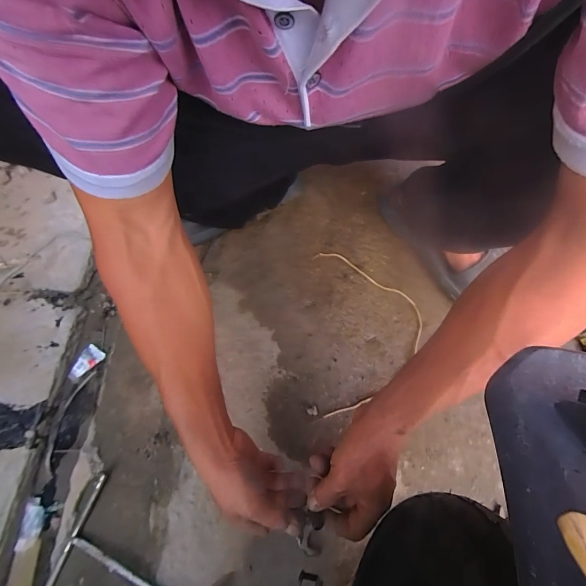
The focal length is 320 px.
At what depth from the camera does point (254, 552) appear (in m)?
0.440

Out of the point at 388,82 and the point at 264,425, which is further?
the point at 264,425

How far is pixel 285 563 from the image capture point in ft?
1.438

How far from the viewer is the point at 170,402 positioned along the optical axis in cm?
32.4

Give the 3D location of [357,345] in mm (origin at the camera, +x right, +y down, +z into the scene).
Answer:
(106, 85, 528)

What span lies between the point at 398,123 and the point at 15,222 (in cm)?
72.1

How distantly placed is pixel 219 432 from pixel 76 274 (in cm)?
44.4

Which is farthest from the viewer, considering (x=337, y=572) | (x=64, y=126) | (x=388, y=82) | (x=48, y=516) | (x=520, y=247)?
(x=48, y=516)

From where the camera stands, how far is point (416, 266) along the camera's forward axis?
561 mm

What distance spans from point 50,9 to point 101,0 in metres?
0.027

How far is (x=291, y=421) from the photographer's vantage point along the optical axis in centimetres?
49.4

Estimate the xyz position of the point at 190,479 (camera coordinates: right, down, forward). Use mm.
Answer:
(-149, 271, 469)

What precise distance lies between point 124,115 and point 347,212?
46.5cm

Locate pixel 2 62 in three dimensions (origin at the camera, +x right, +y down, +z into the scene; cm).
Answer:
(-17.6, -13.9, 19.5)

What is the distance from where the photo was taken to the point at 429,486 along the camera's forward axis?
0.463m

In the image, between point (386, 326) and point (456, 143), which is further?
point (386, 326)

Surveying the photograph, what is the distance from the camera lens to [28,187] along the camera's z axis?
657 millimetres

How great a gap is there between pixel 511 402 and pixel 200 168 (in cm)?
41.7

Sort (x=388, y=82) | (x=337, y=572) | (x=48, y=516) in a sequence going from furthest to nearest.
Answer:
(x=48, y=516) → (x=337, y=572) → (x=388, y=82)

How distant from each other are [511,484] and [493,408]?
0.144 feet

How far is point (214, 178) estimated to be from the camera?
445mm

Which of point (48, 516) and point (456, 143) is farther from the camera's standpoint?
point (48, 516)

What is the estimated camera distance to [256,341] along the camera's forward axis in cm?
53.4
